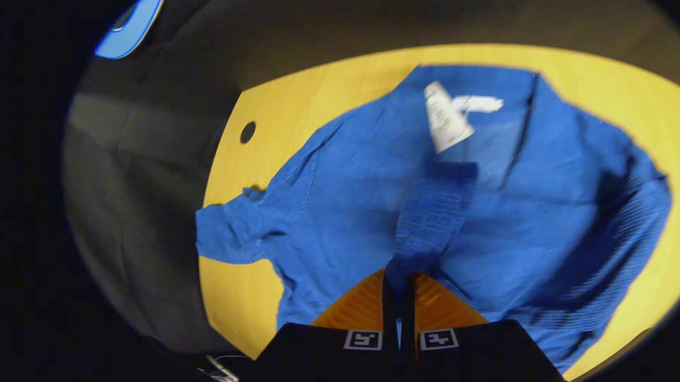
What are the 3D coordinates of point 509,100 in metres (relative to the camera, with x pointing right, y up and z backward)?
(0.175, 0.109, -0.167)

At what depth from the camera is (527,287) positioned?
130 mm

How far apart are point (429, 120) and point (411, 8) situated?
162mm

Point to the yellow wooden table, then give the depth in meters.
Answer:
(263, 100), 0.436 meters

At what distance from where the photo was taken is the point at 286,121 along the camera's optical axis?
372 mm

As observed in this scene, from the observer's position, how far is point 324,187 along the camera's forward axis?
0.291 m

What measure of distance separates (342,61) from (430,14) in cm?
18.8

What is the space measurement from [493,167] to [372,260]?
0.546 feet

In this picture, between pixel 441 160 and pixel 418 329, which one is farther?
pixel 441 160

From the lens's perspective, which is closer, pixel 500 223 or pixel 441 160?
pixel 500 223

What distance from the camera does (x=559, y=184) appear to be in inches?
5.18

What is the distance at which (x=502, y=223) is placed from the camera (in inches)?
6.24

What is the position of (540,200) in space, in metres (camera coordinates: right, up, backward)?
(0.179, -0.015, -0.142)

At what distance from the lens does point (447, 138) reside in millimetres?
209

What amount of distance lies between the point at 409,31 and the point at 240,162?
41.1 centimetres

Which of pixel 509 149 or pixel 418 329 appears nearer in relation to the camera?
pixel 418 329

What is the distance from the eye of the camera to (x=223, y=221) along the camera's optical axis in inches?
17.09

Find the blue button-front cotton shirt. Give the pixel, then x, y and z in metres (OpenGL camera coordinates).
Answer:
[368, 197], at (0.032, -0.009, -0.251)

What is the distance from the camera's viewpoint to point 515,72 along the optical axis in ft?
0.513
